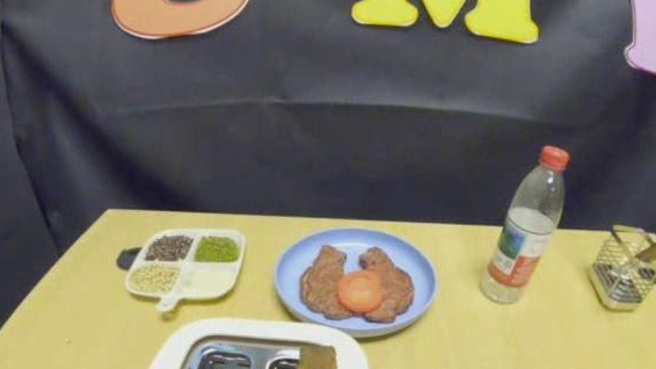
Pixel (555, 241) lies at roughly 24.0 inches from the camera.
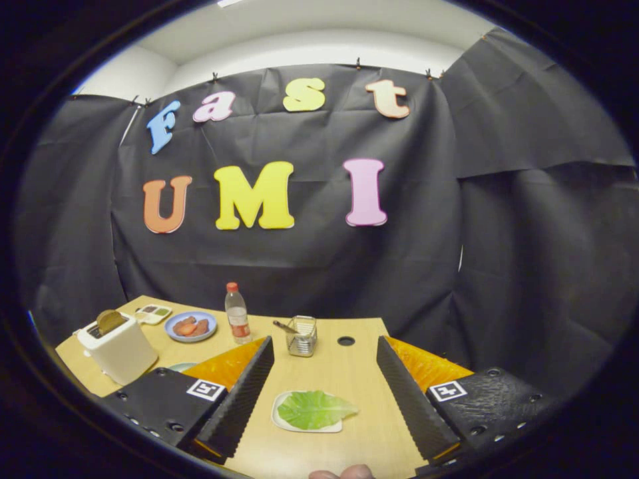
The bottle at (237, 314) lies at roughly 22.1 inches from the camera.
